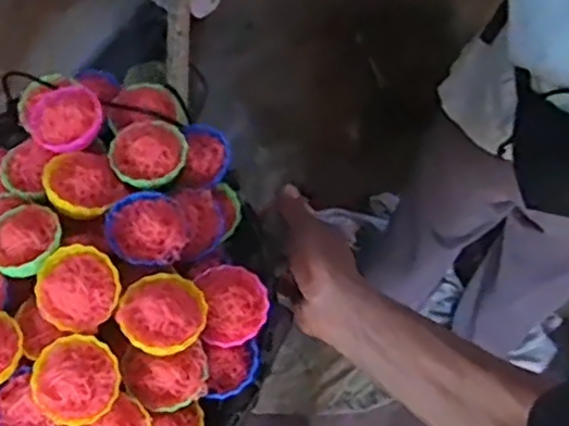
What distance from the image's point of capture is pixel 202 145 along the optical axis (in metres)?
0.579

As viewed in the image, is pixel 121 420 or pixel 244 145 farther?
pixel 244 145

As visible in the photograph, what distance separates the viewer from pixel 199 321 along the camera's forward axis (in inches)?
18.97

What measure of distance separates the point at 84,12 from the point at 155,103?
1.220 metres

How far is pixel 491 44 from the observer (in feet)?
3.158

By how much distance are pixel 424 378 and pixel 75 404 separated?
9.82 inches

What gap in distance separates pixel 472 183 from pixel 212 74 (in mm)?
1043

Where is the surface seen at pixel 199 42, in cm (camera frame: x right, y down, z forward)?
(-24.3, -47.7, 198.3)

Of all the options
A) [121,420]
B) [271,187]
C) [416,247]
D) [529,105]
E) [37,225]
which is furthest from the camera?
[271,187]

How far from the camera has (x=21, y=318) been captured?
1.632 feet

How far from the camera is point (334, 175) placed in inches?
70.28

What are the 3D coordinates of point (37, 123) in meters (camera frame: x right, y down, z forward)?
(-0.204, -0.075, 0.558)

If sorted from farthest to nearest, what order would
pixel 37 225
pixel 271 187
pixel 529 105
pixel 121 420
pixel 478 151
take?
pixel 271 187 > pixel 478 151 > pixel 529 105 > pixel 37 225 > pixel 121 420

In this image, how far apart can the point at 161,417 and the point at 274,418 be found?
1067 millimetres

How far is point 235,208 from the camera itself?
1.906ft

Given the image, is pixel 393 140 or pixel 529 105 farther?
pixel 393 140

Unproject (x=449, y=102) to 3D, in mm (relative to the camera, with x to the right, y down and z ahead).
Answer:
(225, -153, 1050)

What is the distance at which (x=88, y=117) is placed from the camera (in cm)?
55.5

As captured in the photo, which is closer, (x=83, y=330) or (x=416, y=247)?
(x=83, y=330)

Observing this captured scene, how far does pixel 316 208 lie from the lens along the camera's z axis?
72.24 inches

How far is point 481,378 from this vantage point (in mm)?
505

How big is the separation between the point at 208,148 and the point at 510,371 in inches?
11.01

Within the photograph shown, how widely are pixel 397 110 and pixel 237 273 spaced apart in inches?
61.10
